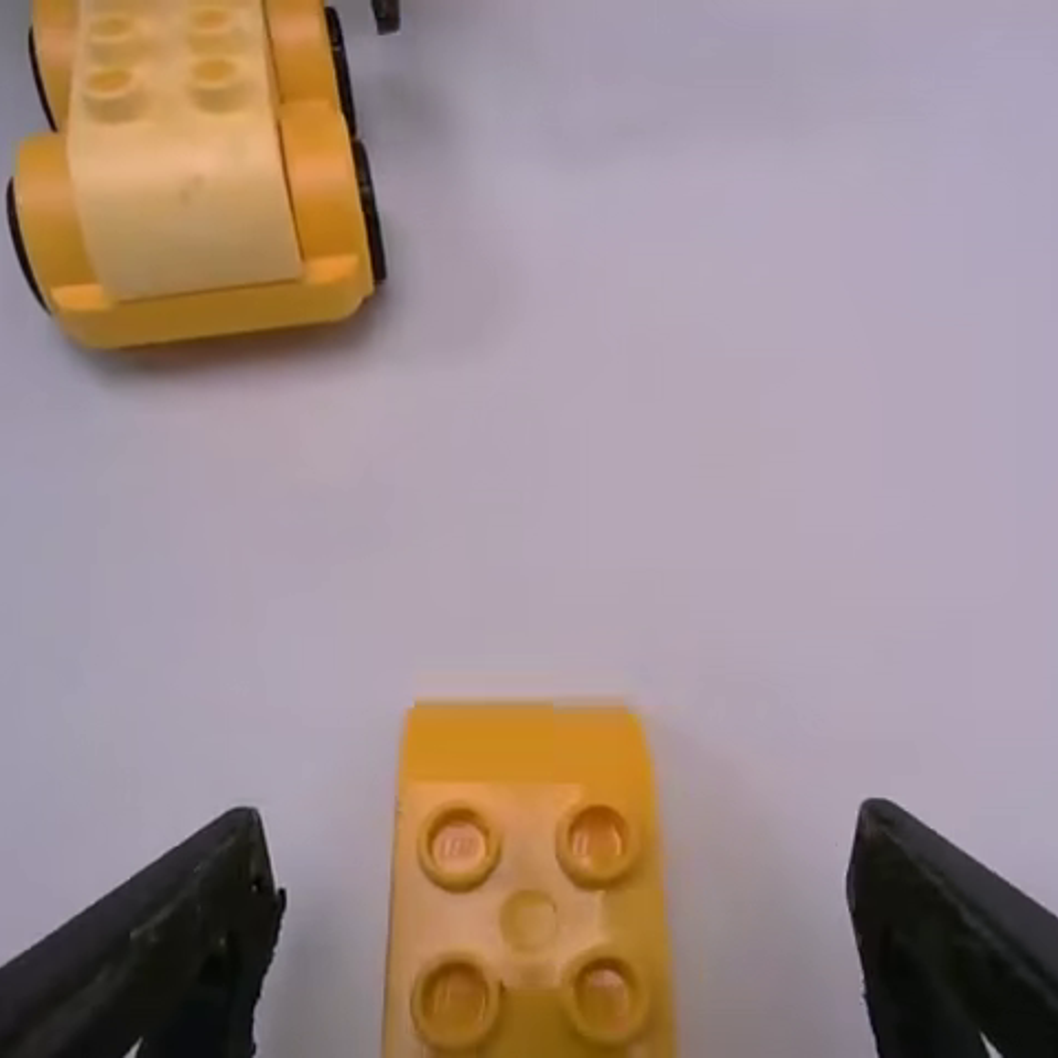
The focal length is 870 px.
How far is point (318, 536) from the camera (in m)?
0.145
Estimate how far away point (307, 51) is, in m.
0.170
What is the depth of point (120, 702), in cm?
12.8
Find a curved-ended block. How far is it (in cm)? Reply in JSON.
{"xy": [527, 884], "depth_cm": 9.6}
